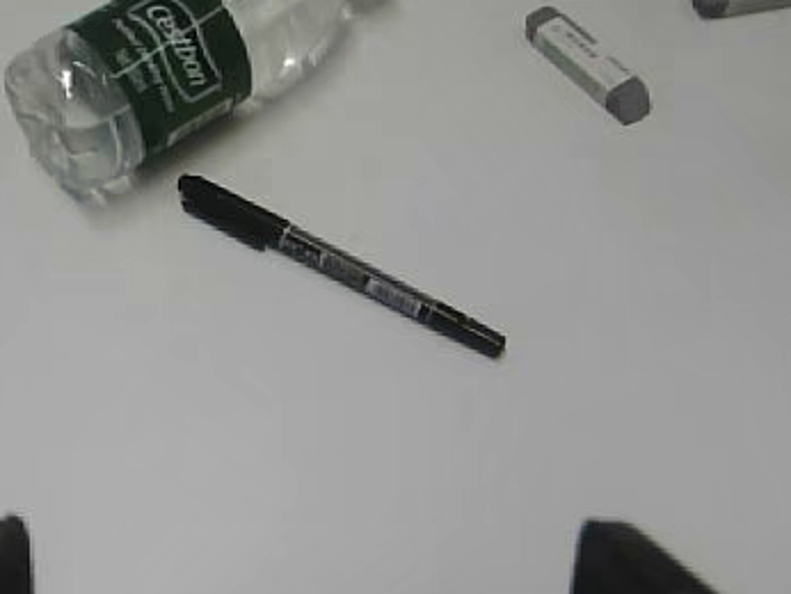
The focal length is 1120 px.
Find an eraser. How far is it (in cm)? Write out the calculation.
Location: (554, 33)
Endpoints: (533, 15), (646, 115)
Size in pixels = √((646 - 533)² + (115 - 15)²) = 151 px
True size ≈ 6.5 cm
Distance from the camera = focal length · true size / size in pixels = 1120 · 6.5 / 151 = 48.2 cm
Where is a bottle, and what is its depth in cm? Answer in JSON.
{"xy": [243, 19], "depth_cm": 43.3}
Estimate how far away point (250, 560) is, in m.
0.361
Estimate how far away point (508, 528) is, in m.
0.366
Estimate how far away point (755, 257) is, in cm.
42.6
